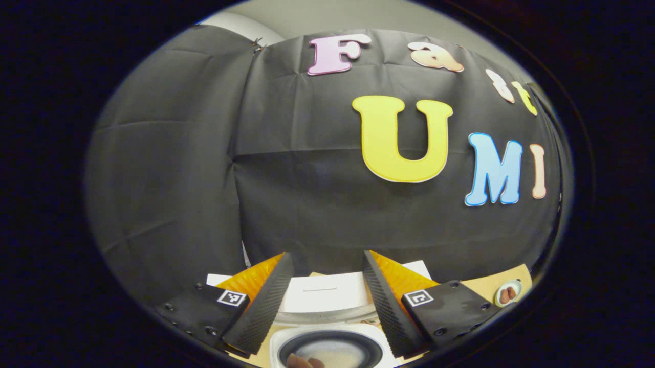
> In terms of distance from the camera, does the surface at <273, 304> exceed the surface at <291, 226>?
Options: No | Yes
No
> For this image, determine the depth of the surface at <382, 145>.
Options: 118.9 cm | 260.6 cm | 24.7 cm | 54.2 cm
54.2 cm
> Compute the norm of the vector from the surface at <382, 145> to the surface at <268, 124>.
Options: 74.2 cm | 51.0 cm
51.0 cm
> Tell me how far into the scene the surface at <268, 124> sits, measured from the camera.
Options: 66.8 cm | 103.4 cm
66.8 cm
